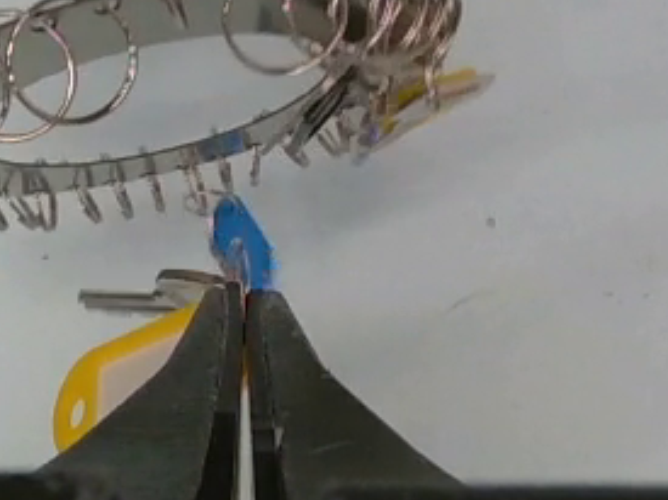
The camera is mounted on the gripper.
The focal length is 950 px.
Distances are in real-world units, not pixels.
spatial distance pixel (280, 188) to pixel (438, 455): 0.122 metres.
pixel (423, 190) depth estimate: 0.397 metres.
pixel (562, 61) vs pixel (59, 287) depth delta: 0.059 metres.
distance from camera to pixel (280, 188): 0.386 metres.
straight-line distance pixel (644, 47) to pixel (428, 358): 0.172 metres.
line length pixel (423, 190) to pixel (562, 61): 0.088 metres.
